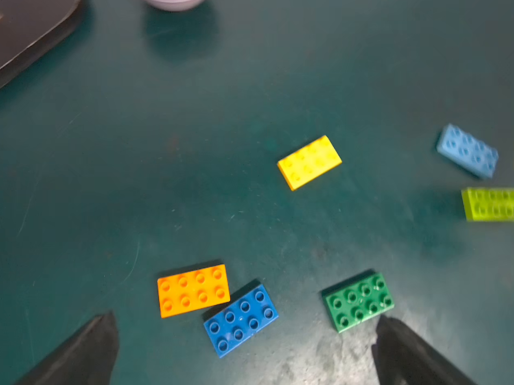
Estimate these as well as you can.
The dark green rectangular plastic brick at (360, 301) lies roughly 0.212 meters from the fingertips.
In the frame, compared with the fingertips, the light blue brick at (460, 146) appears higher.
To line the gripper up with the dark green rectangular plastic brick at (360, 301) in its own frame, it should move 0.110 meters to the right and 0.130 meters down.
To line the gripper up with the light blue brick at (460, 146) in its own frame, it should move 0.250 meters to the right and 0.022 meters down.
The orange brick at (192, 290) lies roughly 0.180 meters from the fingertips.
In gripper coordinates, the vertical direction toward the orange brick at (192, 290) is down.
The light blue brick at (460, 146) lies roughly 0.347 meters from the fingertips.
